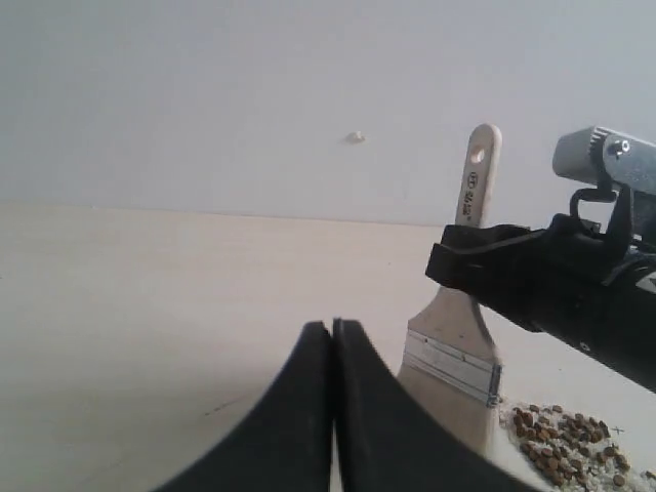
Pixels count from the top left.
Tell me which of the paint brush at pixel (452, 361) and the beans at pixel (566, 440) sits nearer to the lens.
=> the paint brush
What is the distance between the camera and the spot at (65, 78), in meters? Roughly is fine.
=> roughly 0.62 m
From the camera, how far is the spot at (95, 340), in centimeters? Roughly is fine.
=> roughly 44 cm
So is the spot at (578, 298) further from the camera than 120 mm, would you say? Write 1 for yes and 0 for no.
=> 1
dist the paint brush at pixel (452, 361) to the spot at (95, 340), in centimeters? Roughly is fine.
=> roughly 32 cm
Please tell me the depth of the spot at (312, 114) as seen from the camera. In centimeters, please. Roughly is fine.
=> roughly 68 cm
